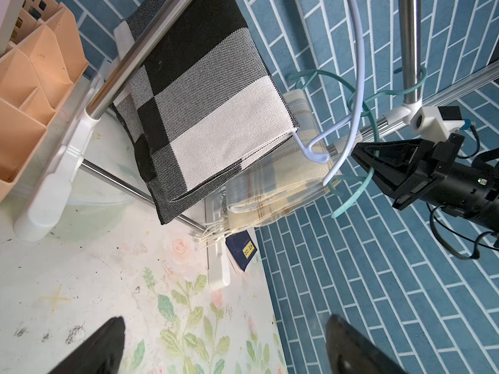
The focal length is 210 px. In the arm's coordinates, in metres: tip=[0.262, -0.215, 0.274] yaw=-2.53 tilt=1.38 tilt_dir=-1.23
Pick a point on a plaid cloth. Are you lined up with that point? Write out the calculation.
Plaid cloth: at (204, 114)
Spot straight below the gripper: (8, 373)
Error right in the picture ≈ 0.004 m
Error up in the picture ≈ 0.248 m
Picture right, in the arm's axes = (cos(yaw), sin(yaw)) = (cos(-2.53), sin(-2.53)) = (-0.819, -0.574)
Picture up, in the arm's axes = (-sin(yaw), cos(yaw)) = (0.574, -0.819)
Move = error right × picture right + error up × picture up = 0.004 × (-0.819, -0.574) + 0.248 × (0.574, -0.819) = (0.139, -0.205) m
Goal = tip + move = (0.262, -0.215) + (0.139, -0.205) = (0.401, -0.420) m
Distance to move = √(0.139² + (-0.205)²) = 0.248 m
Lined up (within 0.02 m)? 0.248 ≥ 0.02, so no
